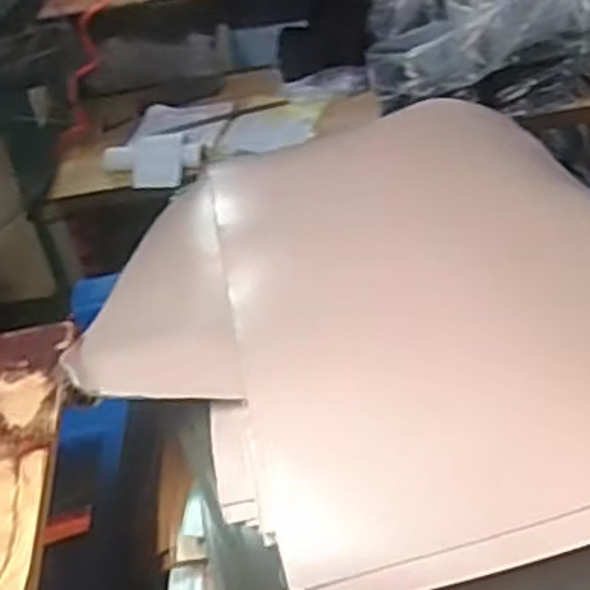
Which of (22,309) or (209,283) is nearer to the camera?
(209,283)

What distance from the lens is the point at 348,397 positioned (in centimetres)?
92.8

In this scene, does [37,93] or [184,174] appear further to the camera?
[37,93]

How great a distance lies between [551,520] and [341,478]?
0.209m

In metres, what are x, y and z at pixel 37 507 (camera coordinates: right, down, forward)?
(-0.228, 0.189, 0.763)

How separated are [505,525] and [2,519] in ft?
1.532

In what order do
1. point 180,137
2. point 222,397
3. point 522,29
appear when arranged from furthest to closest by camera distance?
point 180,137
point 522,29
point 222,397

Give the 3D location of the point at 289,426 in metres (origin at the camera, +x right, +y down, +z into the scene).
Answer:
(-0.005, 0.137, 0.883)

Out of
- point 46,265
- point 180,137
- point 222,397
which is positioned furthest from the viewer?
point 46,265

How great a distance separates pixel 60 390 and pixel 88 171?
1.013 m

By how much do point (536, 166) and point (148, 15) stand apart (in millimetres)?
1258

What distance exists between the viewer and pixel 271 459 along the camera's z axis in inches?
33.83

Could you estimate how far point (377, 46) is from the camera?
1.797 metres

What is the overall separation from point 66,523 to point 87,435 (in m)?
0.142

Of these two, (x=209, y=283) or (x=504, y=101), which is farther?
(x=504, y=101)

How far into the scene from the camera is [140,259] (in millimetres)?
1179

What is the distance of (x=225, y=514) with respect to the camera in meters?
0.848

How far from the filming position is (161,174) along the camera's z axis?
176.1 cm

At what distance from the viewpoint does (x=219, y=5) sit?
2233 mm

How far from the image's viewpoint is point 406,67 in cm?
166.5

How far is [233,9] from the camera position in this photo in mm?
2262

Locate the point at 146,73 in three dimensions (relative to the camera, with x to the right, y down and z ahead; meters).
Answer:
(-0.385, -0.577, 2.242)

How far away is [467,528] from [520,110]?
3.823 feet
